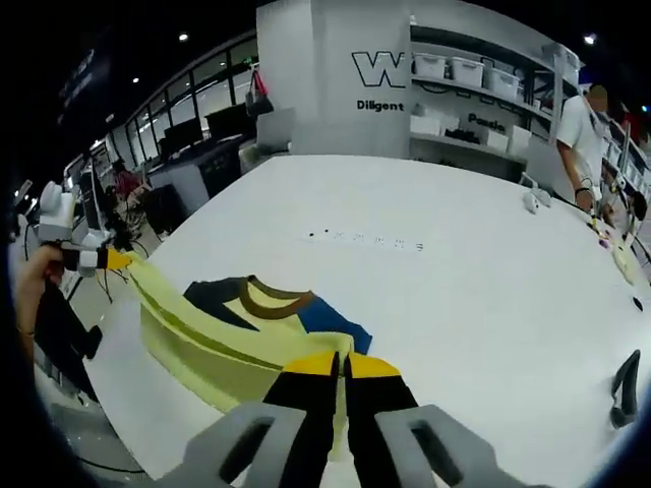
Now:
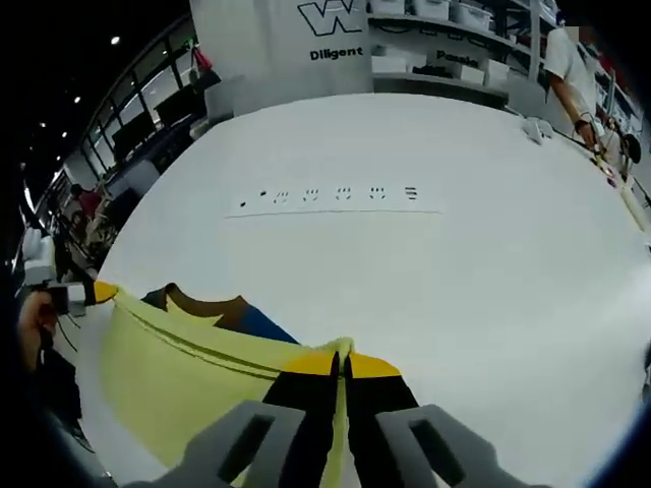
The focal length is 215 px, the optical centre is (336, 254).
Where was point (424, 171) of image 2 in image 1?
[431, 233]
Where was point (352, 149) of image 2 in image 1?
[386, 211]
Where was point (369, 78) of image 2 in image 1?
[406, 137]
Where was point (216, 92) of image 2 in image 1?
[268, 120]
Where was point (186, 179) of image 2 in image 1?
[254, 201]
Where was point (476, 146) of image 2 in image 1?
[474, 217]
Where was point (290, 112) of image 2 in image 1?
[341, 166]
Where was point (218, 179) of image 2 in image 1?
[286, 210]
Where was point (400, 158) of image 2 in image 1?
[417, 222]
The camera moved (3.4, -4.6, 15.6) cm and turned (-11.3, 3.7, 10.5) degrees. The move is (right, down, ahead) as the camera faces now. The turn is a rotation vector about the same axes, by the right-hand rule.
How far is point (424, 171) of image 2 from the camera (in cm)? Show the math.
Same point in image 1: (431, 233)
Lens distortion: too large to triangulate
Depth by eye ≈ 27.2 cm
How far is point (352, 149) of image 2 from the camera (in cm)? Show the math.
Same point in image 1: (386, 211)
Lens distortion: too large to triangulate
Depth by eye ≈ 32.9 cm
